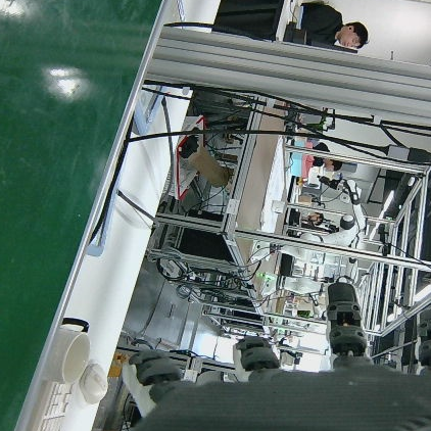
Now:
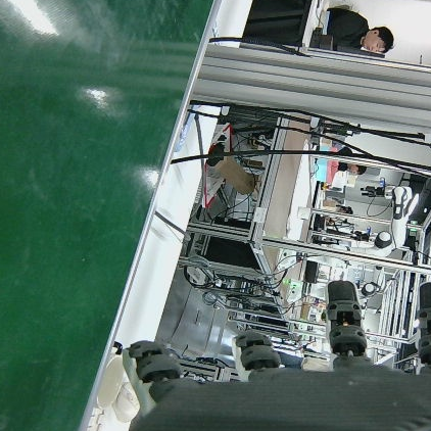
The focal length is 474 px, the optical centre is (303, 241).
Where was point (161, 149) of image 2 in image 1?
[115, 124]
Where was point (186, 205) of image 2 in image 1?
[155, 192]
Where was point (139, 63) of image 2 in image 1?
[91, 42]
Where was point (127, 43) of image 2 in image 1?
[78, 23]
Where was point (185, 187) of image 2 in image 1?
[154, 174]
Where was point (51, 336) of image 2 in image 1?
[8, 281]
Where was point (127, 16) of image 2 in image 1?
out of view
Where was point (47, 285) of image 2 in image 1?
[3, 233]
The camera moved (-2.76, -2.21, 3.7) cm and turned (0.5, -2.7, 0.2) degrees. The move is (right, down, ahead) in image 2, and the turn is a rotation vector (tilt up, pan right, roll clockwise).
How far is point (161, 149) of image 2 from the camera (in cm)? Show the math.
Match in image 1: (115, 124)
Lens distortion: small
Without the rotation = (115, 124) rotated by (-0.5, 2.7, -0.2) degrees = (140, 131)
Disparity in x = 140 − 161 = -21 px
Pixels from centre = 140 − 303 = -163 px
Depth = (focal length × move right − pixels from centre × move ahead) / disparity = (474 × (-2.76) − (-163) × 3.7) / (-21) = (-1308.24 − (-603.1)) / (-21) = -705.14 / (-21) = 33.6 cm
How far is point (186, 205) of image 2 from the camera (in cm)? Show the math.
Match in image 1: (155, 192)
Lens distortion: small
Without the rotation = (155, 192) rotated by (-0.5, 2.7, -0.2) degrees = (179, 197)
Disparity in y = 197 − 205 = -8 px, too small to triangulate
Depth ≈ 121.6 cm
